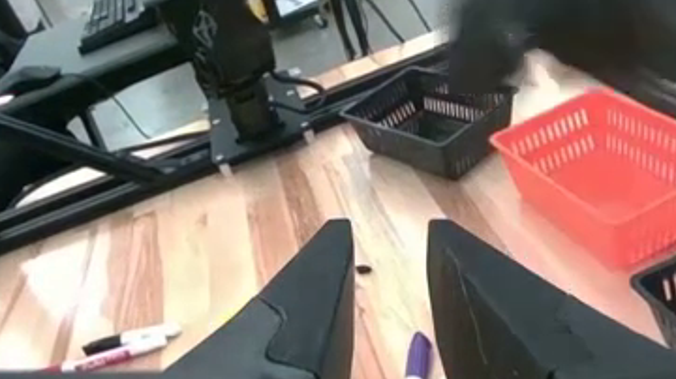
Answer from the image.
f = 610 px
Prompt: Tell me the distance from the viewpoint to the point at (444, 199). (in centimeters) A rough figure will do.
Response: Approximately 56 cm.

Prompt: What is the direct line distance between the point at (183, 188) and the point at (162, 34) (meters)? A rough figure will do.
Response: Approximately 0.50 m.

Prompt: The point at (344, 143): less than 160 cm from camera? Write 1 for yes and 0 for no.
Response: 1

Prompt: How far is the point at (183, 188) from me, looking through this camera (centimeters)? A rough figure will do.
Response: Approximately 73 cm.

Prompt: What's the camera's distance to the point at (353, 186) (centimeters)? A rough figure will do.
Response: Approximately 62 cm.

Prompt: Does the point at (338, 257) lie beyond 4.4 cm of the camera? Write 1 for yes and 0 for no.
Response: 1

